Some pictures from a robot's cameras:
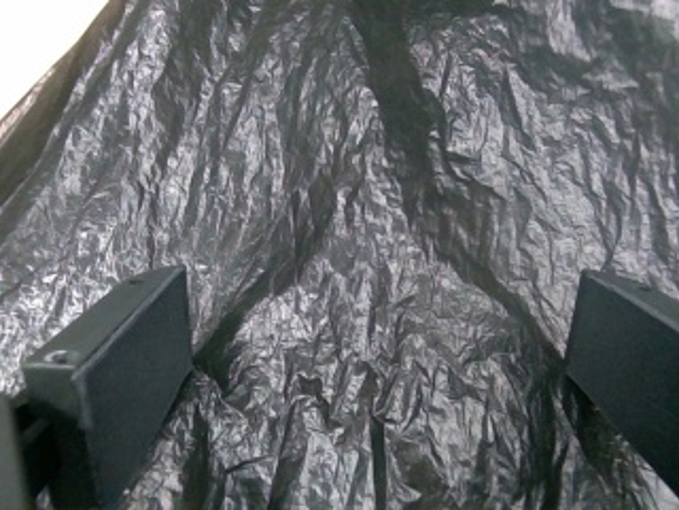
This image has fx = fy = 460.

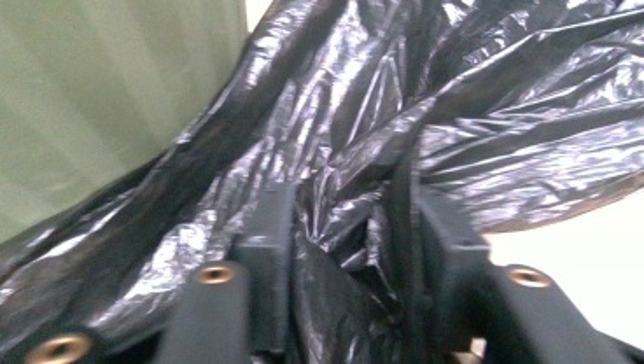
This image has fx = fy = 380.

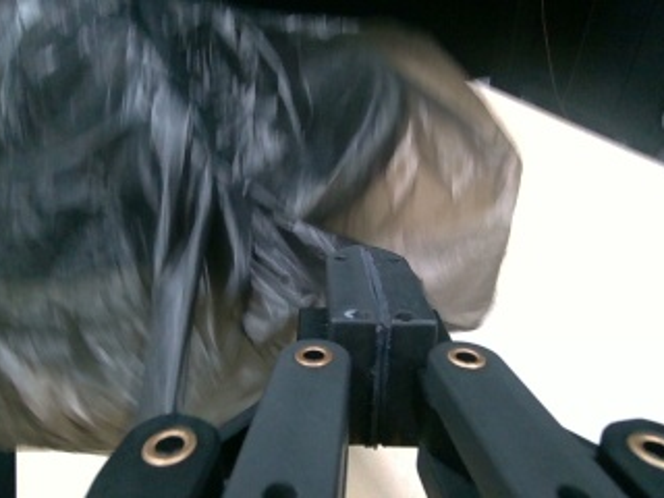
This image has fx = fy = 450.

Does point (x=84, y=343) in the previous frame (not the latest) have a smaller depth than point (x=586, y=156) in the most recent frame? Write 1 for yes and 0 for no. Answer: 1
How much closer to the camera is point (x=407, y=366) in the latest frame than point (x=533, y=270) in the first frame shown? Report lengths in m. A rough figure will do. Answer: 0.03 meters
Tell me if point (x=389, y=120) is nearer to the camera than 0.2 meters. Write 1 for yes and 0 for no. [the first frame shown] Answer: 1
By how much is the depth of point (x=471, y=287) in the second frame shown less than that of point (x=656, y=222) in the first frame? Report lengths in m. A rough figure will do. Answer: 0.05 meters
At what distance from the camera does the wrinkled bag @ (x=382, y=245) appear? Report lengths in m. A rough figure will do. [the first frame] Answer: 0.11 meters
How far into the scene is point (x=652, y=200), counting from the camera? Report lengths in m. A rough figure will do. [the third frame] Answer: 0.41 meters
